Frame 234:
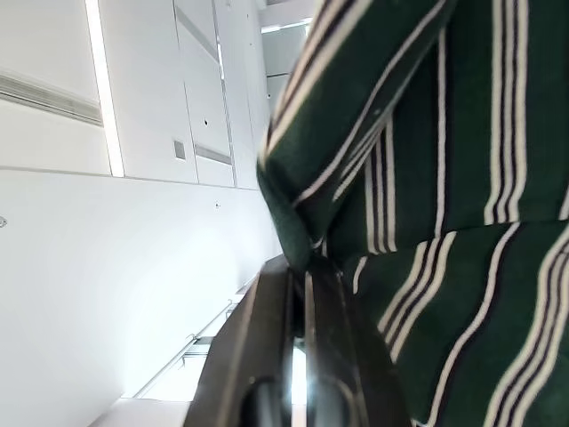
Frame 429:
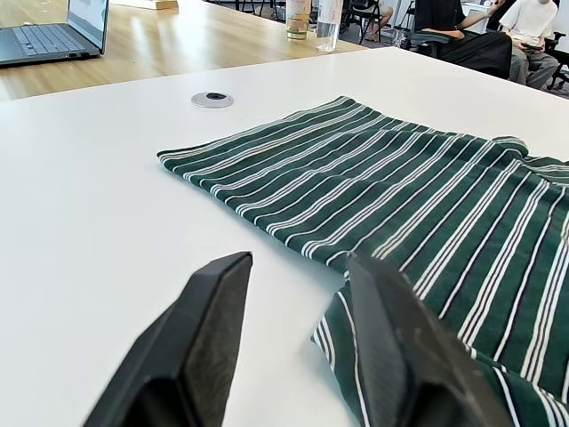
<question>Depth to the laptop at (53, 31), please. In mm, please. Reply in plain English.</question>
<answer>Somewhere near 556 millimeters.</answer>
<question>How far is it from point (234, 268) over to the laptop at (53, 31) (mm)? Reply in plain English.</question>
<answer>It's about 808 millimeters.</answer>
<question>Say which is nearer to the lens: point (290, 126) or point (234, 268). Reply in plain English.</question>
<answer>Point (234, 268) is nearer the lens.</answer>
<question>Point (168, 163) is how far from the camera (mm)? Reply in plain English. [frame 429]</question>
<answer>About 256 millimeters from the camera.</answer>
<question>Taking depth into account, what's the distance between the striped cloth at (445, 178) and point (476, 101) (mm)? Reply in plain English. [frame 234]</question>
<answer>Around 27 millimeters.</answer>
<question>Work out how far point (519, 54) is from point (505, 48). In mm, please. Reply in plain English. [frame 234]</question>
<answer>~5 millimeters</answer>
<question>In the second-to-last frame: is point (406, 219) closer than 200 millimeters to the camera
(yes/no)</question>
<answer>Yes</answer>
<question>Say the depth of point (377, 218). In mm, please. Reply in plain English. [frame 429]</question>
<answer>It's 232 millimeters away.</answer>
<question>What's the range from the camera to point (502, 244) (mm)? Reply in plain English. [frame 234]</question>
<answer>Its depth is about 100 millimeters.</answer>
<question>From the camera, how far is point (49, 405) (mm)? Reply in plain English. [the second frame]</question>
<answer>122 millimeters or so.</answer>
